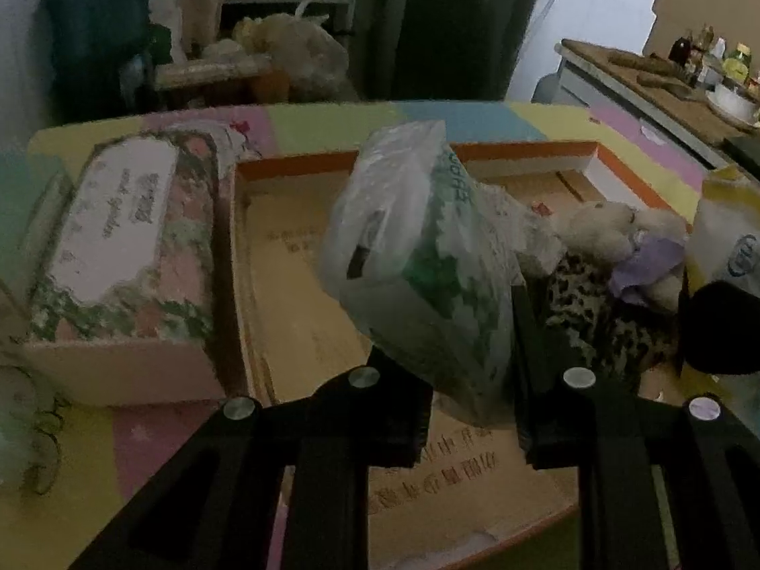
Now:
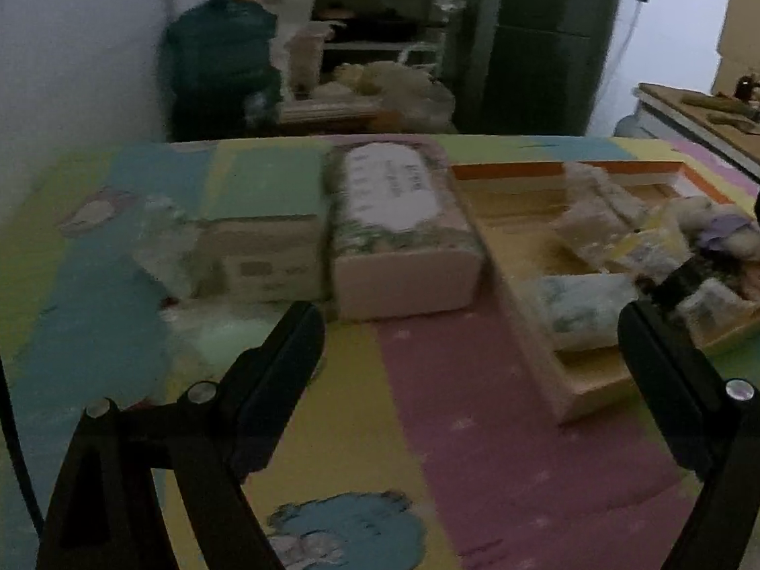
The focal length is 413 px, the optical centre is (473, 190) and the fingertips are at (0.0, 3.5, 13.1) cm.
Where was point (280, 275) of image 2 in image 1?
[8, 343]
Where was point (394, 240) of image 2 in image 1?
[78, 320]
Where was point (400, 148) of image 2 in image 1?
[159, 145]
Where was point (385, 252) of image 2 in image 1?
[63, 340]
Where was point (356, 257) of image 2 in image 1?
[35, 345]
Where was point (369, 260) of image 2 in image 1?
[47, 350]
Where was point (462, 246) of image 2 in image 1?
[166, 332]
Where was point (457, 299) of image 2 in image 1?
[201, 389]
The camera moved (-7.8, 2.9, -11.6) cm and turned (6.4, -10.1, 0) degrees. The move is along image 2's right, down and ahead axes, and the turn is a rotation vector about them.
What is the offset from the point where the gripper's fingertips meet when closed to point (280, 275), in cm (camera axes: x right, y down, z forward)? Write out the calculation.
In image 1: (8, 343)
Lens distortion: too large to triangulate
Depth ~ 22.2 cm
Right of the camera ~ -11.4 cm
Down from the camera ~ 5.0 cm
Offset = (right, down, depth) - fingertips = (-11.4, 5.0, 22.2) - (0.0, 3.5, 13.1) = (-11.4, 1.5, 9.1) cm
If I closed now, would that point be between the fingertips? no
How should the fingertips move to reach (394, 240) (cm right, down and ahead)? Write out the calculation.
In image 1: (78, 320)
Lens distortion: too large to triangulate
Depth ~ 22.0 cm
Right of the camera = (x - centre x) * depth / focal length = (394 - 473) * 22.0 / 413 = -4.2 cm
Down from the camera = (y - centre y) * depth / focal length = (240 - 190) * 22.0 / 413 = 2.7 cm
Offset = (right, down, depth) - fingertips = (-4.2, 2.7, 22.0) - (0.0, 3.5, 13.1) = (-4.2, -0.8, 8.9) cm
If I closed now, would that point be between the fingertips? no
